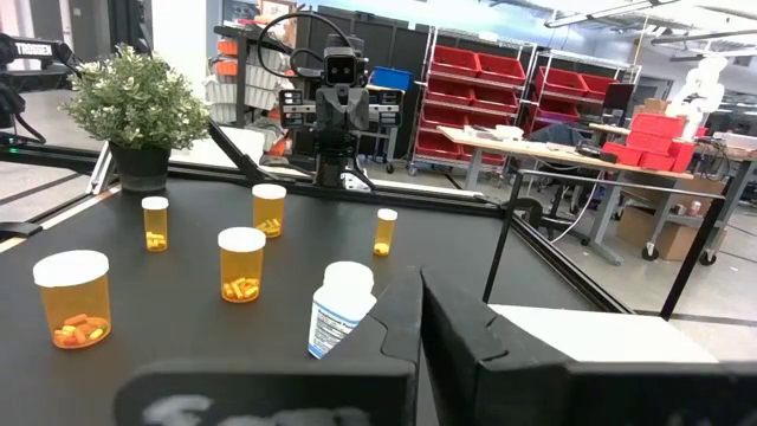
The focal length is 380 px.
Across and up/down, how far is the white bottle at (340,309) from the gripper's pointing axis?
You'd move 1.7 inches left and 4.7 inches down.
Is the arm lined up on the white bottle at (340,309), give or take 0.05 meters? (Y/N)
N
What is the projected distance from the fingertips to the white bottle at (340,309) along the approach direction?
6.3 inches or so.
